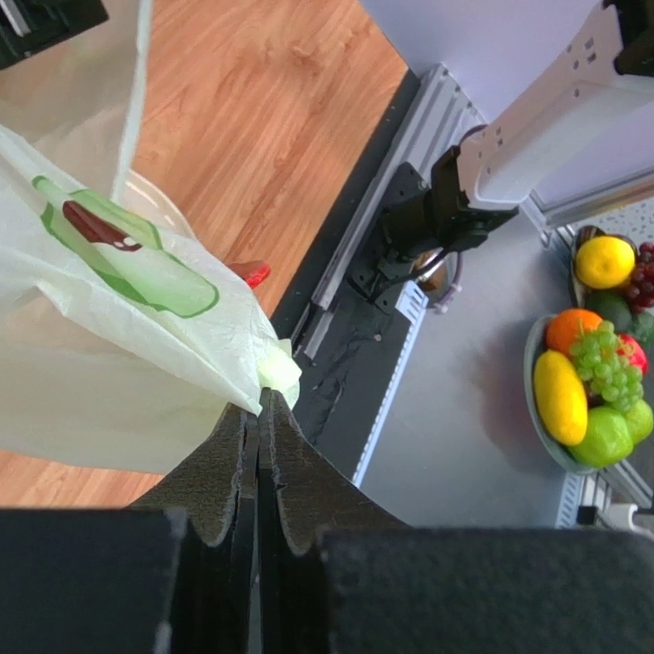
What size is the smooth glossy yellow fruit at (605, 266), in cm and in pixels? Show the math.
Actual span ~ 7.7 cm
Endpoints: (605, 236), (605, 288)
Span in pixels = 288 - 236 = 52 px
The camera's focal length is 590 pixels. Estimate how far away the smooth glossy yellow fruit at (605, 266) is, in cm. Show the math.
Depth = focal length * actual span / span in pixels = 590 * 7.7 / 52 = 87.4 cm
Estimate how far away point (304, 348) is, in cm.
56.3
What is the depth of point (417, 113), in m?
0.758
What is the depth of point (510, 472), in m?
0.719
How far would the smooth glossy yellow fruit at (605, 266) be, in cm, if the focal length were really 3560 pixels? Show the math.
Depth = focal length * actual span / span in pixels = 3560 * 7.7 / 52 = 527.2 cm
